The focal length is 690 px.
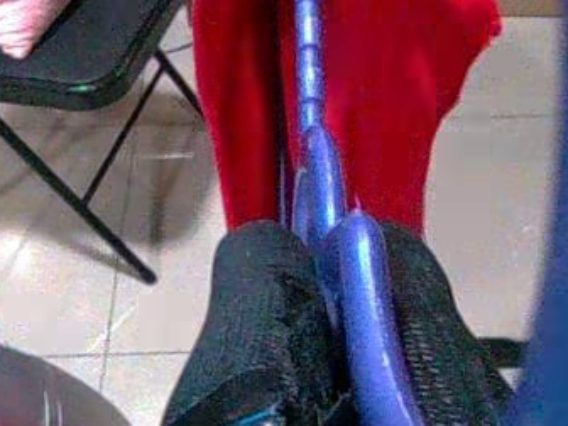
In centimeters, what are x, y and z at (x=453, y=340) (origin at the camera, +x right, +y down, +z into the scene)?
(1.7, 1.3, 6.8)

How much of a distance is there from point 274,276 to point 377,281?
12mm

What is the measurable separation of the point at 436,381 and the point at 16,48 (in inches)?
39.68

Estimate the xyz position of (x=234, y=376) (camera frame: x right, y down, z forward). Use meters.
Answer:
(-0.005, 0.015, 0.062)

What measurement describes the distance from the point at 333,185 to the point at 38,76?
915 mm

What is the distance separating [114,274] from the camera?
1.200m

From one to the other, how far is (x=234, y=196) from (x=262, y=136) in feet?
0.053

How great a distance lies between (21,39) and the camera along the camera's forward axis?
3.129ft

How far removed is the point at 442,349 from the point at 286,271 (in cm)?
1.9

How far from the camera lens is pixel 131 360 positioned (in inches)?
42.35

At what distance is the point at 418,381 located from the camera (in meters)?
0.063

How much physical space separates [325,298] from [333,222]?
16 mm

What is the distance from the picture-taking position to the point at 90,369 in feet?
3.514

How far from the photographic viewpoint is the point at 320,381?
0.065m

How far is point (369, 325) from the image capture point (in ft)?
0.216

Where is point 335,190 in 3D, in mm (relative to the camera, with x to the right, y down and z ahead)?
(7, -3, 94)

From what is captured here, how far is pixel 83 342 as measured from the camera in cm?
110.5

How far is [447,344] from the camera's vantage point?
6.7cm
